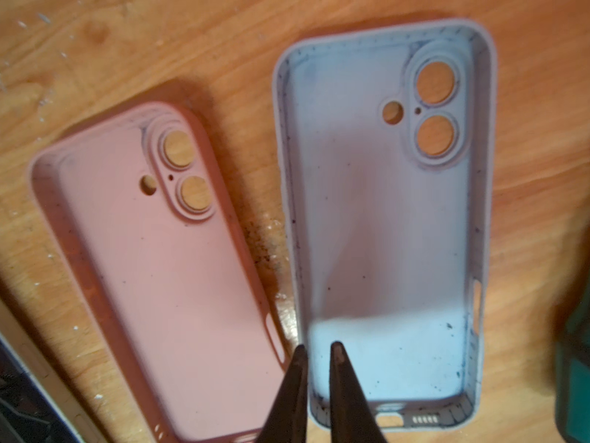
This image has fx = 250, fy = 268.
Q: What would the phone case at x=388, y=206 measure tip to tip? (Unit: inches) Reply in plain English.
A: I make the phone case at x=388, y=206 about 5.9 inches.
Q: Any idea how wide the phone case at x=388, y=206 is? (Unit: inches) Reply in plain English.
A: Roughly 3.0 inches.
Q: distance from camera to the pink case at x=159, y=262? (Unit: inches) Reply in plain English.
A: Close to 4.3 inches.
